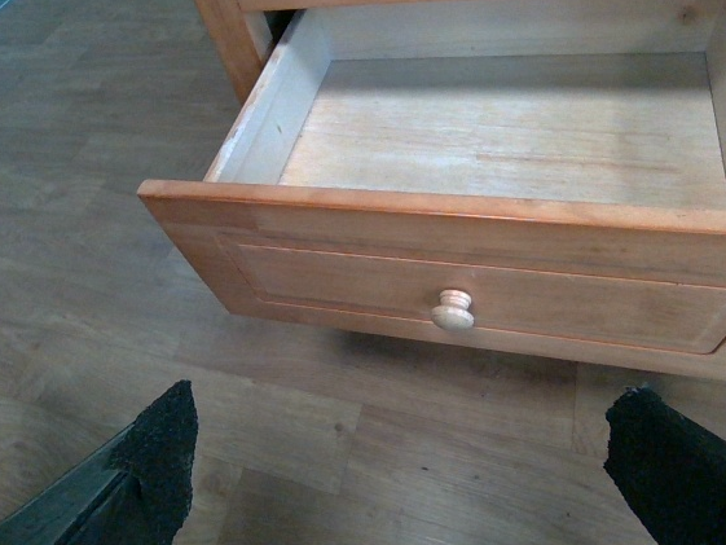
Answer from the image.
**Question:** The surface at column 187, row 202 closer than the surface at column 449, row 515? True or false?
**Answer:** true

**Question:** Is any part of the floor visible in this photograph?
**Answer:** Yes, it is visible.

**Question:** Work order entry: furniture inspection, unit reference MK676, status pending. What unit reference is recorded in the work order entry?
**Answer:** MK676

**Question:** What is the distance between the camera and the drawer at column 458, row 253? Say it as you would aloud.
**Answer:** twenty-seven centimetres

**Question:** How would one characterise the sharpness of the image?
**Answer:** Reasonably sharp, with slight softness.

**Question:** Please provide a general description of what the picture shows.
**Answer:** The picture shows an open, empty wooden drawer with a round knob above a wood-look floor, with two dark gripper fingers at the lower edges.

